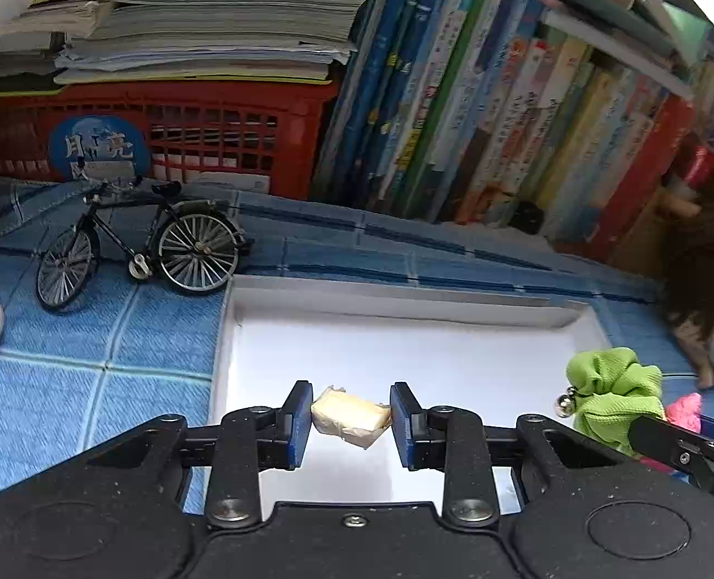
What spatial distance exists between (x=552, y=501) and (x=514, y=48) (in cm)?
34.6

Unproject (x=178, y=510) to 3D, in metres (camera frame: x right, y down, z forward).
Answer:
(-0.029, 0.036, 0.056)

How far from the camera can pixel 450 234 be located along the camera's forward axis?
1.254 feet

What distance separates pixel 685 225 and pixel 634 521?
1.504 feet

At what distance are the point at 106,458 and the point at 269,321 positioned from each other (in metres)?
0.206

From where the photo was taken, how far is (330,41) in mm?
237

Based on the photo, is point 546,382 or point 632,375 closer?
point 632,375

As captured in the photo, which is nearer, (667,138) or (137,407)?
(137,407)

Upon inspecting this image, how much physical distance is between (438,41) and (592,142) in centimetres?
21.8

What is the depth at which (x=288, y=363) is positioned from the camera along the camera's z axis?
0.859ft

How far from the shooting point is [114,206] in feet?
0.903

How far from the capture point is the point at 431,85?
29.9 centimetres

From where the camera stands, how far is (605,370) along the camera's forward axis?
209 mm

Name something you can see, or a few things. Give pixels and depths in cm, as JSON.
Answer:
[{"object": "white tray", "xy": [401, 297], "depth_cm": 29.1}, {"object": "pale wrapped foam block", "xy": [349, 416], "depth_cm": 14.4}]

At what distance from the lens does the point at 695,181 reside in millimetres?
350

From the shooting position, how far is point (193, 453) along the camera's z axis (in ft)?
0.299

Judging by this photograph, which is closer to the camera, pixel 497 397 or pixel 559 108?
pixel 497 397

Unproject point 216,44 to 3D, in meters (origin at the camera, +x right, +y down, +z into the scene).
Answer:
(-0.091, -0.160, 0.222)
